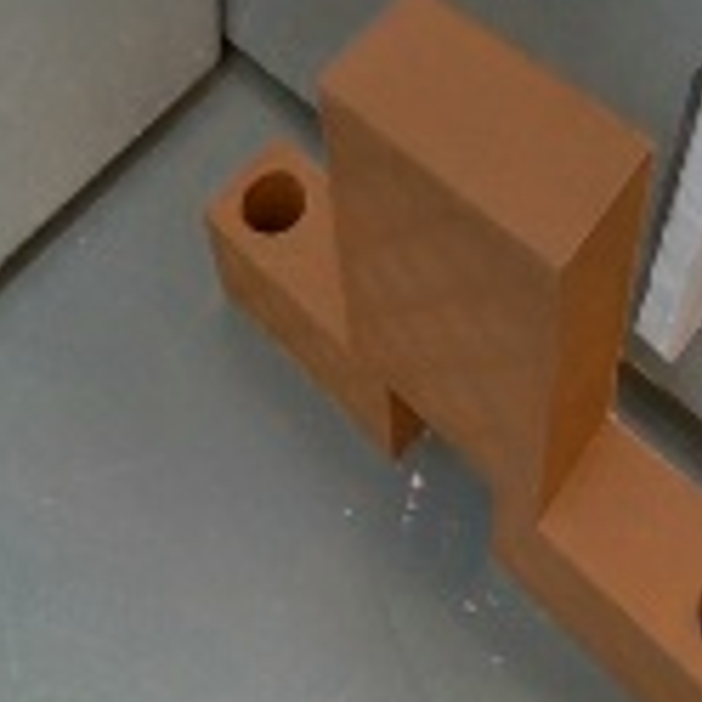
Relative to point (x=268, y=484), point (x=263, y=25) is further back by 7 cm.
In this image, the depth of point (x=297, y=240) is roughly 25 cm.
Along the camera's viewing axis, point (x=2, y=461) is 27 cm out.
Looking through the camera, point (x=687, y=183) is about 11 cm away.
